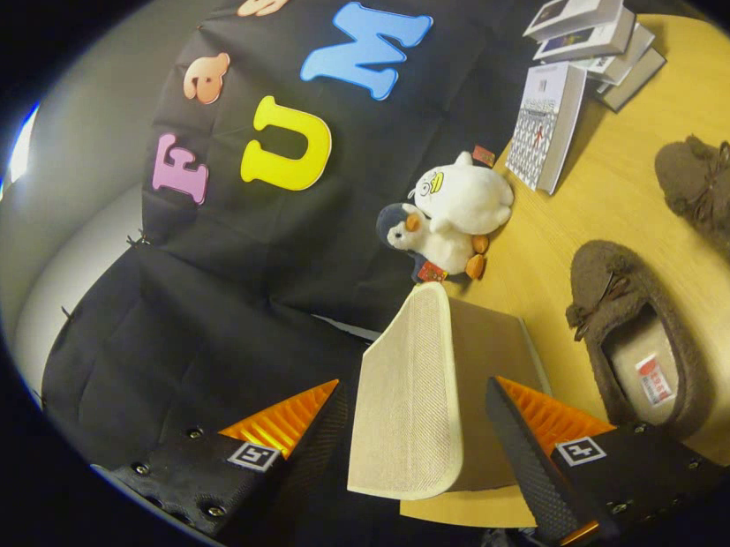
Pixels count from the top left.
If I drew a straight line from pixel [358, 134] to the point at [240, 251], how long would it be?
Answer:
67.1cm
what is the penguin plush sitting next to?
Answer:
it's right next to a white plush toy with a yellow beak.
distance from camera to pixel [333, 196]?
Answer:
89.2cm
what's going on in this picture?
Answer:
a gripper with black and orange fingers is around a beige fabric item by a wooden table with plush toys, books and brown shoes, with colorful letters on black cloth behind.
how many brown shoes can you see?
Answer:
two, one only partly in view
